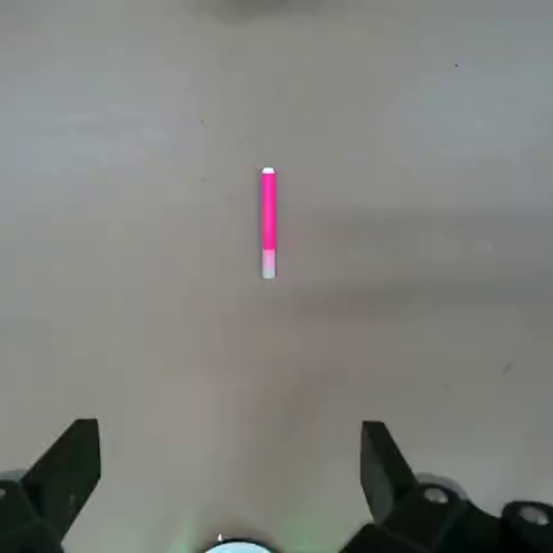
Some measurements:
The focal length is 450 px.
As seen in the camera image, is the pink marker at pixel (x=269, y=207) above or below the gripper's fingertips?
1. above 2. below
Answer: 1
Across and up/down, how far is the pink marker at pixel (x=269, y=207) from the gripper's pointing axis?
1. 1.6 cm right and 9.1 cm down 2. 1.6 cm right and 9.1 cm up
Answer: 2
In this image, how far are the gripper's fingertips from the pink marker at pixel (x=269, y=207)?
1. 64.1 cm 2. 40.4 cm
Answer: 2
